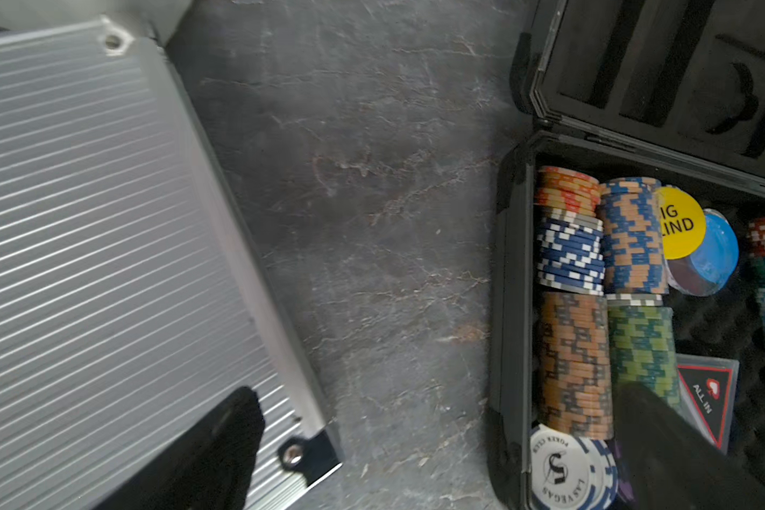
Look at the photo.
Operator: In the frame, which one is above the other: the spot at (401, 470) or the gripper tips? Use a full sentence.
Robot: In the frame, the gripper tips are above the spot at (401, 470).
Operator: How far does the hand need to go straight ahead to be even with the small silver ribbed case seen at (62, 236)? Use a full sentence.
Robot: Along the tool axis, the small silver ribbed case seen at (62, 236) sits beyond the tool tip by 5.1 cm.
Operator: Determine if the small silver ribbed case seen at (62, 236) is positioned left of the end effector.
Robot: yes
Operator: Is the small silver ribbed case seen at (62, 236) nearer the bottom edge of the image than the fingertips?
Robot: No.
